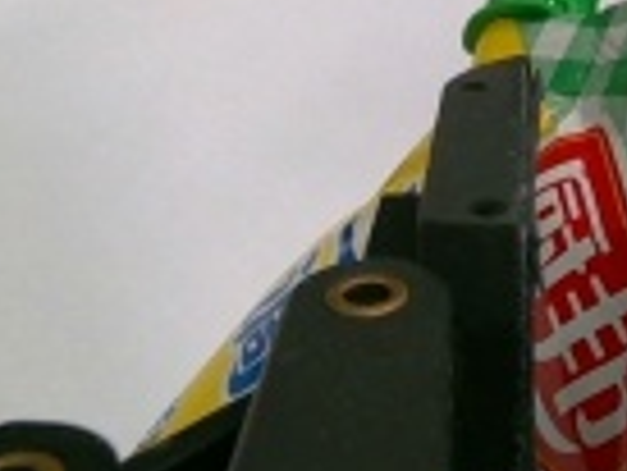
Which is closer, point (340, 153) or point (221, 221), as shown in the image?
point (221, 221)

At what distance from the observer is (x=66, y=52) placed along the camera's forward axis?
31.6 cm

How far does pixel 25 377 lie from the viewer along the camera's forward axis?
27.1cm

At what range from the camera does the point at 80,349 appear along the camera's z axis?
278 mm

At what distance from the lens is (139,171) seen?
30.7cm

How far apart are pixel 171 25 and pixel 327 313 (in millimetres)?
277

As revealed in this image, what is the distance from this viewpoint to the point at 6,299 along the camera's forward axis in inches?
10.93

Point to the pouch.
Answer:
(606, 313)

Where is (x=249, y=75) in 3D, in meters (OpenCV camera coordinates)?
(-0.020, -0.053, 0.337)

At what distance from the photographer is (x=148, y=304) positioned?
0.290 m

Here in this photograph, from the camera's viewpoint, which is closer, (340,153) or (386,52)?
(340,153)

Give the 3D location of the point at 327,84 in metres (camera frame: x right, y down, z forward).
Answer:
(0.005, -0.052, 0.348)

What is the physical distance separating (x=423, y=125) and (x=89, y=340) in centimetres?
13.8

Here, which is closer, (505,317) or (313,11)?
(505,317)

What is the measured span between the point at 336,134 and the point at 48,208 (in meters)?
0.095

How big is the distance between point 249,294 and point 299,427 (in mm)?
240

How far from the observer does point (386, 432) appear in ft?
0.200

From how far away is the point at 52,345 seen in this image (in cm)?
27.6
